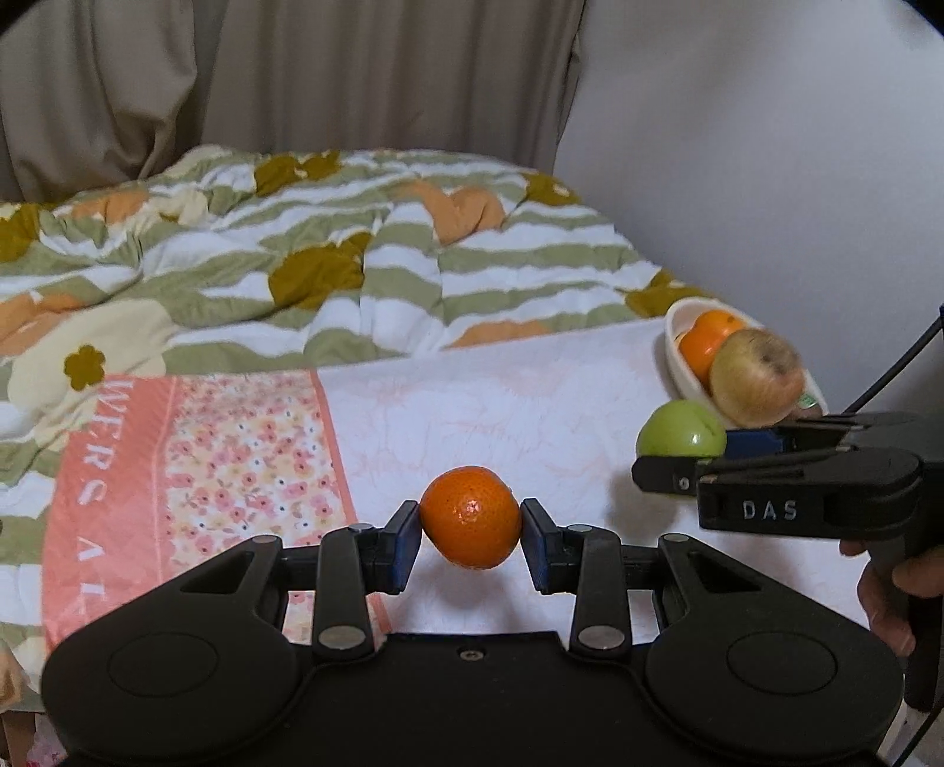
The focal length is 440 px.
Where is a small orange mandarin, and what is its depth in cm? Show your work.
Position in the image: (469, 517)
Edge pixels: (440, 475), (504, 560)
Span in pixels = sqrt((504 - 440)^2 + (560 - 475)^2) = 106 px
True span: about 3.5 cm
Distance = focal length * true span / span in pixels = 440 * 3.5 / 106 = 14.5 cm
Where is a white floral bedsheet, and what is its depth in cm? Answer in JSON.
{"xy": [501, 400], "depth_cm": 30.0}
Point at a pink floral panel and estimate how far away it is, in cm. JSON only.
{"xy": [196, 465], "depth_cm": 22.1}
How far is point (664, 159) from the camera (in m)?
0.91
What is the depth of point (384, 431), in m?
0.27
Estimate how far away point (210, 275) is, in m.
0.58
